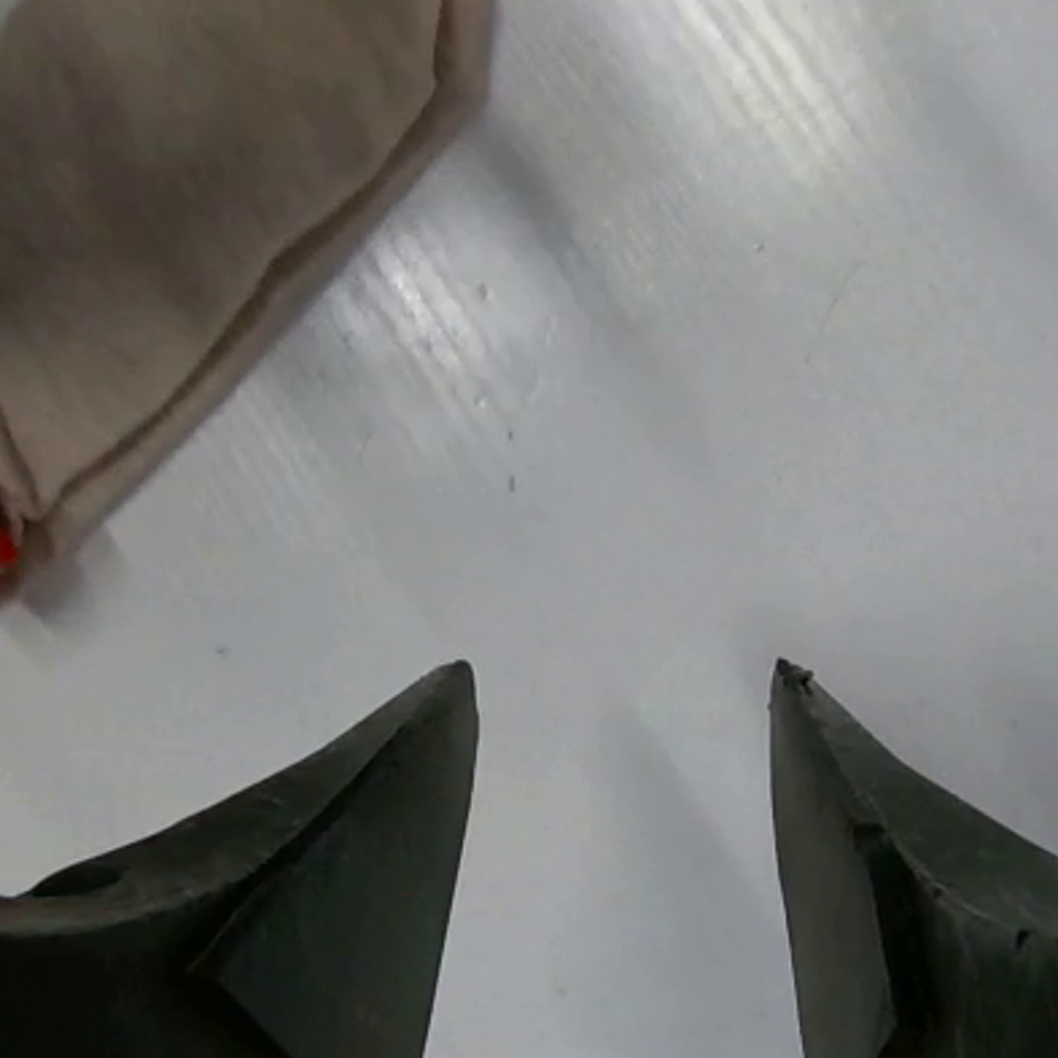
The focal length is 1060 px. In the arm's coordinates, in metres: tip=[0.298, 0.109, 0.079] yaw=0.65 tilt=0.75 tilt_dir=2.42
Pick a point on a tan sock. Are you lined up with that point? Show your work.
Tan sock: pixel (152, 192)
Going straight down, the gripper lands at: (697, 606)
Error right in the picture ~ -0.112 m
Error up in the picture ~ 0.084 m
Picture right, in the arm's axes = (cos(yaw), sin(yaw)) = (cos(0.65), sin(0.65)) = (0.796, 0.605)
Picture up, in the arm's axes = (-sin(yaw), cos(yaw)) = (-0.605, 0.796)
Move = error right * picture right + error up * picture up = -0.112 * (0.796, 0.605) + 0.084 * (-0.605, 0.796) = (-0.140, -0.001) m
New position = tip + move = (0.298, 0.109) + (-0.140, -0.001) = (0.158, 0.108) m
Length of the move = sqrt((-0.140)**2 + (-0.001)**2) = 0.140 m
Lined up (within 0.02 m)? 0.140 >= 0.02, so no
